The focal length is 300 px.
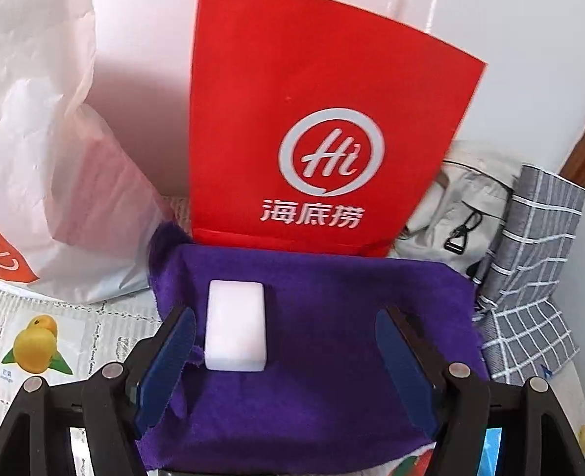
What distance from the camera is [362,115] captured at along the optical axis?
0.680ft

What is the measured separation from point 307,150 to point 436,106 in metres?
0.113

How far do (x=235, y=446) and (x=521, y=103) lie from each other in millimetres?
575

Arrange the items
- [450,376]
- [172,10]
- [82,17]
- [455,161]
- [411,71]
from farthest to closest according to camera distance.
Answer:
[455,161] → [172,10] → [411,71] → [82,17] → [450,376]

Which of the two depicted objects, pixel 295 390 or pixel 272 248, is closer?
pixel 295 390

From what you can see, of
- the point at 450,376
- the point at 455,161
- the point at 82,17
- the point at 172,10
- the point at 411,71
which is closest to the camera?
the point at 450,376

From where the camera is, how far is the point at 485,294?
1.035 ft

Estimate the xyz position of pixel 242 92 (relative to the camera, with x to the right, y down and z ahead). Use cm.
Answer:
(-3.4, -9.9, 18.5)

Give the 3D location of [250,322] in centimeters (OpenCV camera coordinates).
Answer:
(-3.5, 7.2, 24.9)

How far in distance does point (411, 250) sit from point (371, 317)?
4.52 inches

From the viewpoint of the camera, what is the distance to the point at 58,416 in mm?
54

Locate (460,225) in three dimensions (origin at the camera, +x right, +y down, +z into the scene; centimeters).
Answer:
(20.9, -1.5, 33.4)

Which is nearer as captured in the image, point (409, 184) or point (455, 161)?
point (409, 184)

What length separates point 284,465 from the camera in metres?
0.176

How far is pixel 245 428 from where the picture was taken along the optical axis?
216mm

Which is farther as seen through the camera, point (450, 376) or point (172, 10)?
point (172, 10)

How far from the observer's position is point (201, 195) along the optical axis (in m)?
0.252

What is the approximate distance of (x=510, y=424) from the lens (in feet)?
0.188

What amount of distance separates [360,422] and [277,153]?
249mm

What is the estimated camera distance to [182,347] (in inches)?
3.83

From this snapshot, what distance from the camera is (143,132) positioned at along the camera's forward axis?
0.306 metres

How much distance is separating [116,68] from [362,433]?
1.444ft

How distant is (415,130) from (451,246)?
18.6 centimetres
